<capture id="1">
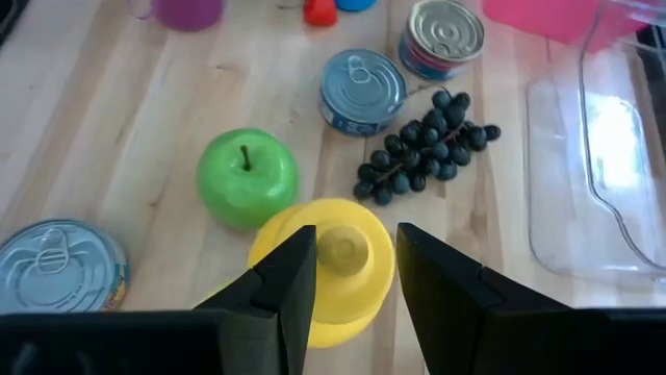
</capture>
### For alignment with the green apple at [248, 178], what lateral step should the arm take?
It's 7.1cm to the left.

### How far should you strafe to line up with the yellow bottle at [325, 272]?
Probably 1.2cm to the left.

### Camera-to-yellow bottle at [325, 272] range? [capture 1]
Close to 11.3cm.

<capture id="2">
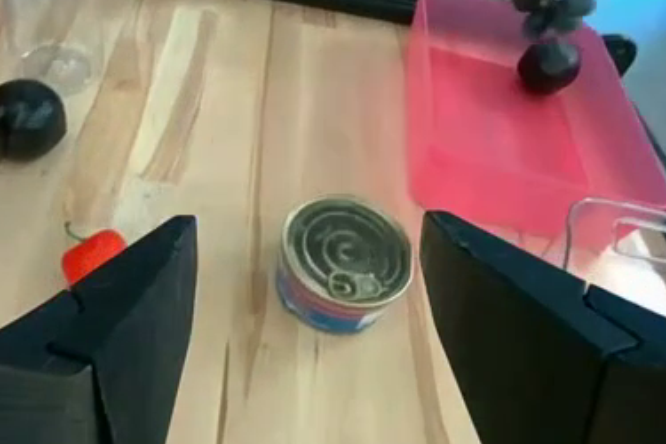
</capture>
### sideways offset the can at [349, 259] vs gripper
4.1cm to the right to line up with the can at [349, 259].

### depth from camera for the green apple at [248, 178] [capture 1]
It's 24.8cm away.

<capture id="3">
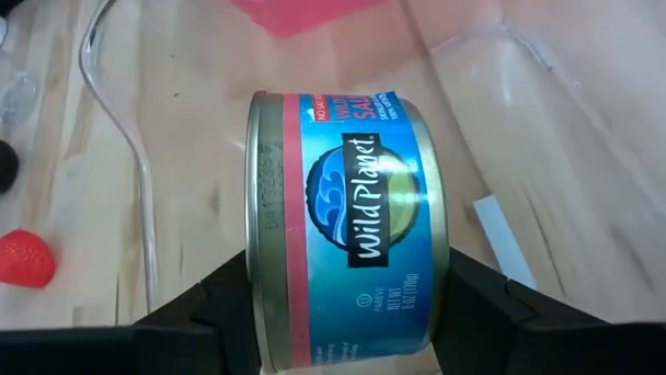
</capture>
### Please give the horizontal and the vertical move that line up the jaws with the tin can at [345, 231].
0.4cm to the left and 2.1cm up to line up with the tin can at [345, 231].

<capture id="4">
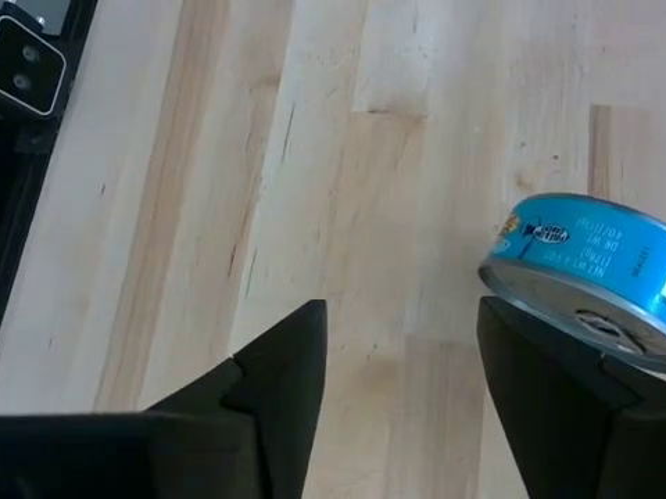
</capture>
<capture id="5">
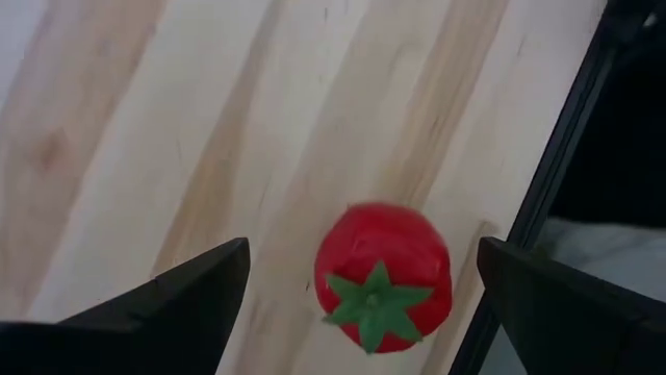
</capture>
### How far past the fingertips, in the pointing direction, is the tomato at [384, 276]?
About 1.8cm, forward only.

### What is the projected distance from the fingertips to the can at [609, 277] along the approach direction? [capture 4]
3.4cm forward.

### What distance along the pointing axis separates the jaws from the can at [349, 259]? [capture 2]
The can at [349, 259] is 21.9cm ahead.

